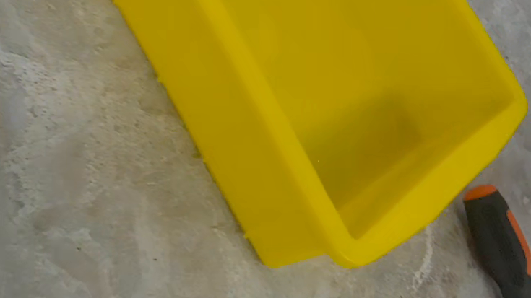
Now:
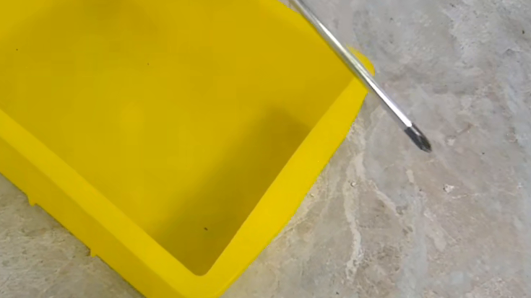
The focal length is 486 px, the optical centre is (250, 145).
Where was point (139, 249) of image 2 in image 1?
[308, 186]
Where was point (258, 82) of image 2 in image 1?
[392, 62]
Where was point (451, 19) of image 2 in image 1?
out of view
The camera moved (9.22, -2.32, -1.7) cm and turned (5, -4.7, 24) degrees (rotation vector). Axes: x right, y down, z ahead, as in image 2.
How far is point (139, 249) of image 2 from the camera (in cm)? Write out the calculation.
In image 1: (308, 186)
Lens distortion: small, but non-square pixels can throw off triangulation
Depth by eye ≈ 20.5 cm
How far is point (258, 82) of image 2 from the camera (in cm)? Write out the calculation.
In image 1: (392, 62)
Lens distortion: small
Corrected for the turn = (392, 62) rotated by (-5, 4.7, -24) degrees = (394, 43)
Shift in x = 394 − 258 = 136 px
Pixels from centre = 394 − 250 = 144 px
Depth = (focal length × move right − pixels from centre × move ahead) / shift = (486 × 9.22 − 144 × (-1.7)) / 136 = (4480.92 − (-244.8)) / 136 = 4725.72 / 136 = 34.7 cm
